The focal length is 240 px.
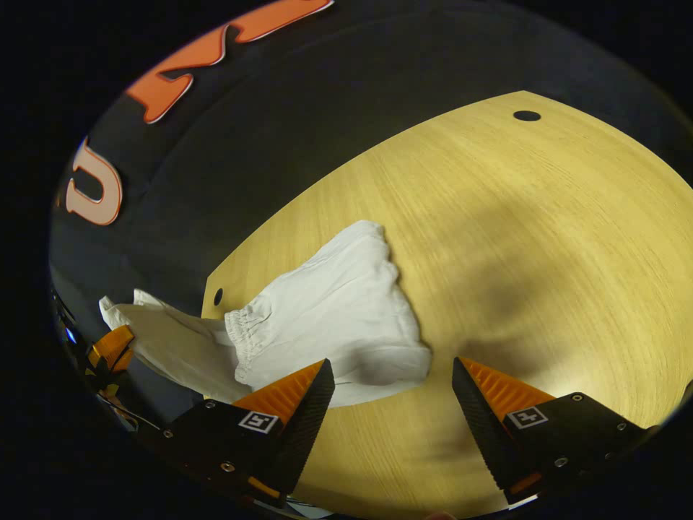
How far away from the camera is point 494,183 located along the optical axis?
24.3cm

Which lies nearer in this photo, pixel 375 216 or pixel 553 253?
pixel 553 253

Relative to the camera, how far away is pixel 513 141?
251mm

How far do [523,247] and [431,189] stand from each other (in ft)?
0.546

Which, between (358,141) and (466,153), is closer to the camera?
(466,153)

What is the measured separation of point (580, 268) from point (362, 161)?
1.479 feet

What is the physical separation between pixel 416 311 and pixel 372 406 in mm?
136

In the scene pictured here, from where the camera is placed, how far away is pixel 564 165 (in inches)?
7.14

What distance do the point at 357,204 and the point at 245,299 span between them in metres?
0.344

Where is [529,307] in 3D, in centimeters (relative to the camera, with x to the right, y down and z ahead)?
(16.7, 5.0, 16.1)

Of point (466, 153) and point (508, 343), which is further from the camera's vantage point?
point (466, 153)

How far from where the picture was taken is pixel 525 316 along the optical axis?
16.0cm

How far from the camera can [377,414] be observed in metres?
0.204

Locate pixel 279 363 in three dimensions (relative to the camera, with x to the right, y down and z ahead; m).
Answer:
(-0.084, 0.137, 0.243)

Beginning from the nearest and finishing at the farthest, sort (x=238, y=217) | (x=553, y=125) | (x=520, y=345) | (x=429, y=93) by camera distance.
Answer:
1. (x=520, y=345)
2. (x=553, y=125)
3. (x=429, y=93)
4. (x=238, y=217)

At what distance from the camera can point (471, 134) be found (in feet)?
1.018

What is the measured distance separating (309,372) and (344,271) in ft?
0.468

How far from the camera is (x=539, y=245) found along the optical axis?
6.96 inches

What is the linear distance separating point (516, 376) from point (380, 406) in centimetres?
14.9

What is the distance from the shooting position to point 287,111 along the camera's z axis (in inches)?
13.09

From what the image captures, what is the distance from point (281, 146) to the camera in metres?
0.404

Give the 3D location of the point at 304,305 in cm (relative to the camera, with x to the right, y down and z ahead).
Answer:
(-5.1, 6.1, 27.3)

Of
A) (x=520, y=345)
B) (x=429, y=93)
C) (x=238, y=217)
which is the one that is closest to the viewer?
(x=520, y=345)
